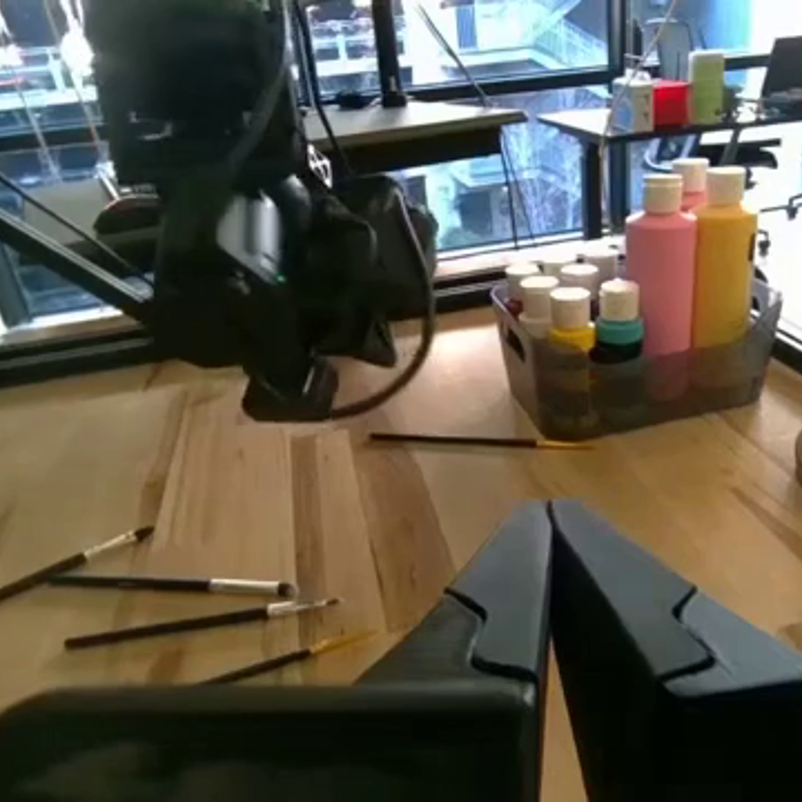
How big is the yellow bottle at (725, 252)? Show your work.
Physical size ≈ 12.3 cm
Edge pixels: (725, 168), (725, 341)
Apparent size = 341 - 168 = 173 px
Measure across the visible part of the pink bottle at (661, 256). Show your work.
Physical size ≈ 12.4 cm
Edge pixels: (661, 174), (661, 353)
Apparent size = 353 - 174 = 179 px
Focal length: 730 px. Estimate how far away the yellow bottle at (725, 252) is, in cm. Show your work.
Distance = focal length × physical size / apparent size = 730 × 12.3 / 173 = 51.9 cm
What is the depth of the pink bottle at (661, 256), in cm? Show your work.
Distance = focal length × physical size / apparent size = 730 × 12.4 / 179 = 50.6 cm
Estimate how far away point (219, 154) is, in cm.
31.7
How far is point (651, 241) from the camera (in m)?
0.501
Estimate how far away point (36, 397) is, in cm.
66.3
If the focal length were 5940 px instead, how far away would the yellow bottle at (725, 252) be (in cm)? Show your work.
Distance = focal length × physical size / apparent size = 5940 × 12.3 / 173 = 422.3 cm
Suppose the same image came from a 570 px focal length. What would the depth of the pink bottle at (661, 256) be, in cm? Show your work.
Distance = focal length × physical size / apparent size = 570 × 12.4 / 179 = 39.5 cm
